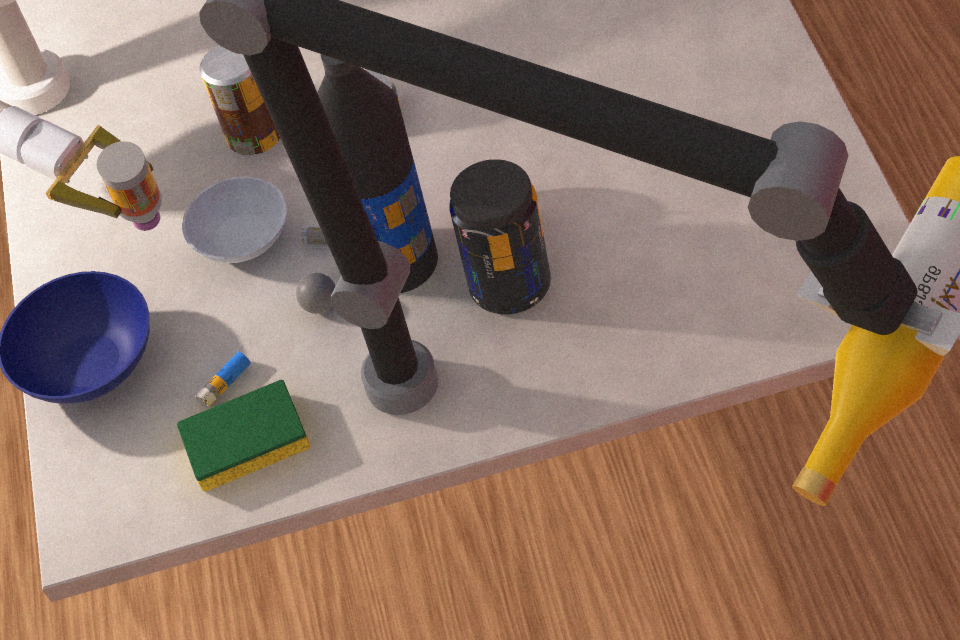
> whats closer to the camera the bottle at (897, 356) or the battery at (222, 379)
The bottle.
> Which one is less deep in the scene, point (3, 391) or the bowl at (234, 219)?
The bowl at (234, 219).
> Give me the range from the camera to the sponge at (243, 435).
1.68 m.
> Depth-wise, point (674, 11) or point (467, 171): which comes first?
Point (467, 171).
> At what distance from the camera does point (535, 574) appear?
2.58 m.
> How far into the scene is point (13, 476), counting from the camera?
2.83 m.
